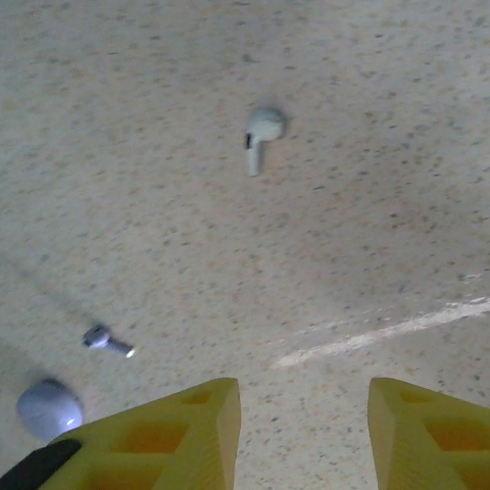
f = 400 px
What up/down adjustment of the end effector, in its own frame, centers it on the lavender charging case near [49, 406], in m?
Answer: Go 0.159 m down.
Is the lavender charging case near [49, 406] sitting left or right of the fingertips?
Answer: Going by the photo, left.
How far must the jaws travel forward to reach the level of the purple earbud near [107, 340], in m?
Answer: 0.144 m along the approach axis.
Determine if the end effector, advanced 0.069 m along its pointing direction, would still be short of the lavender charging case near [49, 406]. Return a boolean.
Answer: true
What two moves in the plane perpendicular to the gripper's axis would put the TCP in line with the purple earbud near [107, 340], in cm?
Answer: The gripper should go 13.0 cm to the left and 10.1 cm down.
